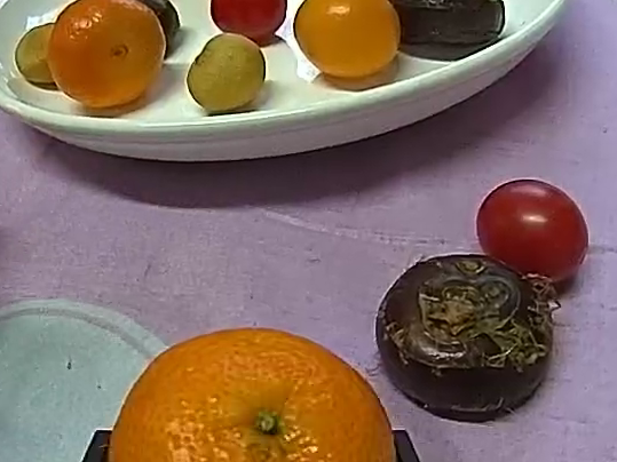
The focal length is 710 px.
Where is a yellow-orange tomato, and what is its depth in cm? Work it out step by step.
Pixel: (348, 26)
Endpoints: (294, 31), (400, 31)
Size in the image = 400 - 294 = 106 px
True size ≈ 3.6 cm
Depth = focal length * true size / size in the image = 710 * 3.6 / 106 = 24.1 cm
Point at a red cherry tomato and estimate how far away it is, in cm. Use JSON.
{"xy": [532, 228], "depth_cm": 16.6}
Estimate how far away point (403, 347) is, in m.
0.155
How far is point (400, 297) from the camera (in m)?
0.163
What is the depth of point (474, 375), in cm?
14.8
